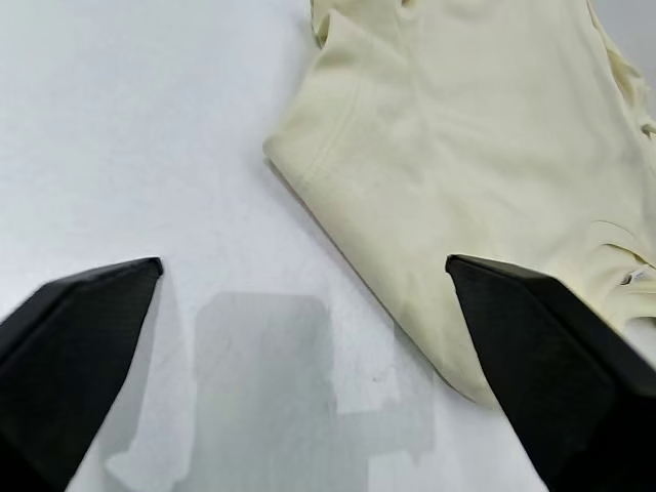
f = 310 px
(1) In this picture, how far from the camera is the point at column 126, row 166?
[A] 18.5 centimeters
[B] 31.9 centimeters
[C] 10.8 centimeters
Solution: C
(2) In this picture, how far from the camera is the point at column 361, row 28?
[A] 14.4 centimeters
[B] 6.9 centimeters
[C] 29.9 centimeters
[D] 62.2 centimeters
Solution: A
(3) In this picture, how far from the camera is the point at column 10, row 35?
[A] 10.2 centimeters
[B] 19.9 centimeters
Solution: A
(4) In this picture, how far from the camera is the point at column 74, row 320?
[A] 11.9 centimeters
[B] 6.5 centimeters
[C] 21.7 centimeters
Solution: B
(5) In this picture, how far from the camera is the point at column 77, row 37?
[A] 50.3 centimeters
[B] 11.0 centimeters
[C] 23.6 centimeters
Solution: B
